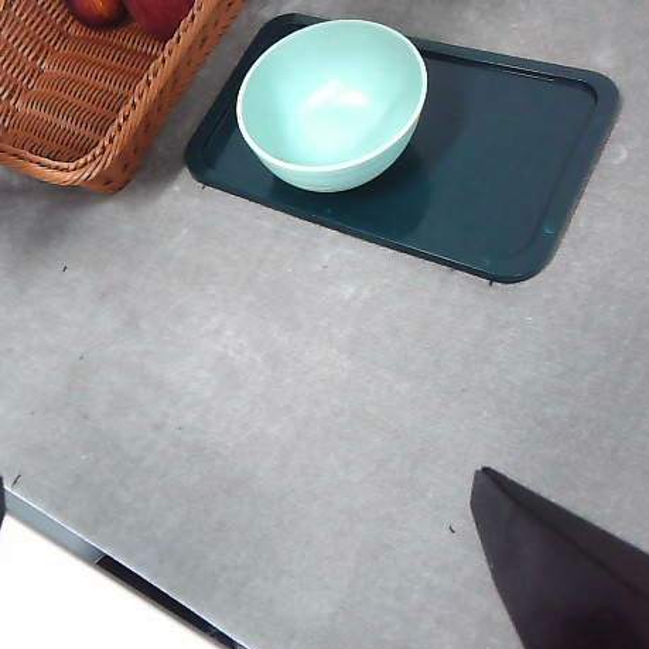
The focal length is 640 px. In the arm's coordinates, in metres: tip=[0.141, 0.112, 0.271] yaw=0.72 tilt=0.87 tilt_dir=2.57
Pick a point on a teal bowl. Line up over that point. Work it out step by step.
Teal bowl: at (331, 99)
Spot straight below the gripper: (383, 594)
Error right in the image ≈ -0.003 m
Error up in the image ≈ 0.327 m
Image right, in the arm's axes = (cos(yaw), sin(yaw)) = (cos(0.72), sin(0.72)) = (0.752, 0.659)
Image up, in the arm's axes = (-sin(yaw), cos(yaw)) = (-0.659, 0.752)
Move = error right * image right + error up * image up = -0.003 * (0.752, 0.659) + 0.327 * (-0.659, 0.752) = (-0.218, 0.244) m
Goal = tip + move = (0.141, 0.112) + (-0.218, 0.244) = (-0.077, 0.356) m
Distance to move = sqrt((-0.218)^2 + 0.244^2) = 0.327 m
Lined up before moving (within 0.02 m)? 0.327 >= 0.02, so no
